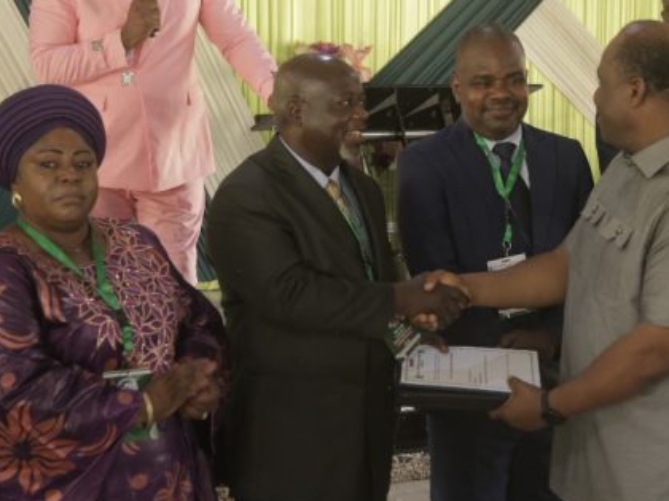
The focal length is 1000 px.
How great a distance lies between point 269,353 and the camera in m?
2.36

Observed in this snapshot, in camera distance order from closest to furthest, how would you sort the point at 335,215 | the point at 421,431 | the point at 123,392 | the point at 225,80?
the point at 123,392 < the point at 335,215 < the point at 421,431 < the point at 225,80

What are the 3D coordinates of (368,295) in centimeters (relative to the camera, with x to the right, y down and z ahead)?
(8, 10, 230)

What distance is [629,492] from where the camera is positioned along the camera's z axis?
2.06 metres

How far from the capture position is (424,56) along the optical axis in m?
6.90

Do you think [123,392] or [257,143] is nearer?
[123,392]

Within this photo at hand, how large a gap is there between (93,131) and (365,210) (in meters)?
0.70

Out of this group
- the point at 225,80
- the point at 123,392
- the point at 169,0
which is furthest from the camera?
the point at 225,80

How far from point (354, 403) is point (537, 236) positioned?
0.73 m

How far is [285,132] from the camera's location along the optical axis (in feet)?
7.89

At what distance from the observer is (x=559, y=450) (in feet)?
7.65

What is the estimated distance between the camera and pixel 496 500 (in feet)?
8.79

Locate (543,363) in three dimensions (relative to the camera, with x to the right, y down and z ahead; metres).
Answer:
(0.56, 0.30, 2.63)

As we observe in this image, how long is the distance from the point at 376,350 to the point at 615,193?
67 centimetres

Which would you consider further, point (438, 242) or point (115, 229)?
point (438, 242)

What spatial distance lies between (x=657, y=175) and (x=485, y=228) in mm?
732

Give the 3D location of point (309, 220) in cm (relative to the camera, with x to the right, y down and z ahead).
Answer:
(-6, -7, 232)

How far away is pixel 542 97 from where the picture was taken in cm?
743

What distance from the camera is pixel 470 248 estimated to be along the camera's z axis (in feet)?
8.89

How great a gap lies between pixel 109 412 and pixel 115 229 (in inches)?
17.7

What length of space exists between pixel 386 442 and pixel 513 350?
1.31ft

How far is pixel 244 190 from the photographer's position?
2313 millimetres

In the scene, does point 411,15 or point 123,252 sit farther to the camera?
point 411,15
